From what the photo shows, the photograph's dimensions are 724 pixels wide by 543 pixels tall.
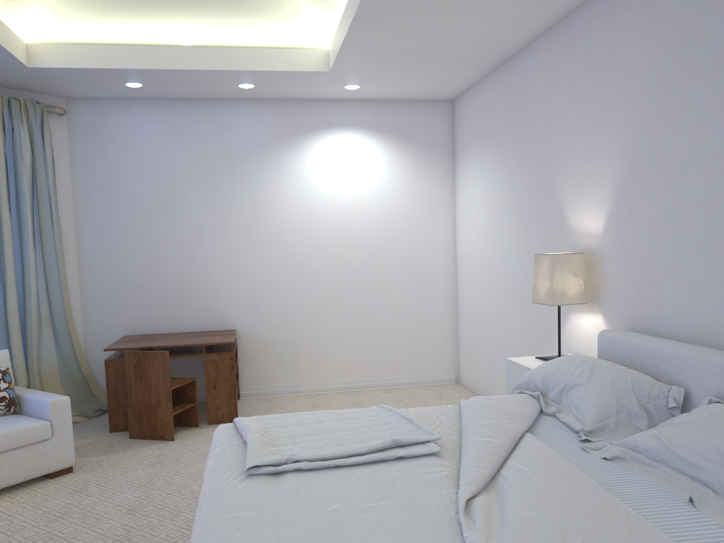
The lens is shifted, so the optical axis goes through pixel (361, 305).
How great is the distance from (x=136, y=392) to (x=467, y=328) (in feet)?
8.92

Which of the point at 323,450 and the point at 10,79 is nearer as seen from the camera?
the point at 323,450

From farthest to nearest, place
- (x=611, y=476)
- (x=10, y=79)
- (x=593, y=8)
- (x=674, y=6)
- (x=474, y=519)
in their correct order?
(x=10, y=79), (x=593, y=8), (x=674, y=6), (x=611, y=476), (x=474, y=519)

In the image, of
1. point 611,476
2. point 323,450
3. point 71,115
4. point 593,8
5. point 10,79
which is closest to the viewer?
point 611,476

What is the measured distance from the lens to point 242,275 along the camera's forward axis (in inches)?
207

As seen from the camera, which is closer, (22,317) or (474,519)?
(474,519)

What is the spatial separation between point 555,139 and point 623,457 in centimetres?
220

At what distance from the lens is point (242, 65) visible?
4.33 meters

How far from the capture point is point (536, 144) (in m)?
3.93

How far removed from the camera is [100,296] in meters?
5.09

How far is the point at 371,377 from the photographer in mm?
5540

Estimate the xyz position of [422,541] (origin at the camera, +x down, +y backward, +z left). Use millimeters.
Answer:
(583, -1546, -149)

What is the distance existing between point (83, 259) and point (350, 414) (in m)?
3.34

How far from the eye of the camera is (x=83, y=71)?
13.9 feet

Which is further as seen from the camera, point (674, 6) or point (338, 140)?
point (338, 140)

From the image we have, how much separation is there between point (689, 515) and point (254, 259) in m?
4.13

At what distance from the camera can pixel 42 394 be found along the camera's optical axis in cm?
366

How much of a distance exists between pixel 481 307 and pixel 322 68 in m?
2.18

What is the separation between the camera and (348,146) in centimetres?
534

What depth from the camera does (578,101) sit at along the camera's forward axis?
3.42 meters

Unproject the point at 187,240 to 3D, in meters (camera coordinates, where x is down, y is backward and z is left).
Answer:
(-0.54, -5.17, 1.44)

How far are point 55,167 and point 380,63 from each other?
104 inches

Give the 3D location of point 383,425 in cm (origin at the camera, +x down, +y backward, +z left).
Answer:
(47, -246, -8)
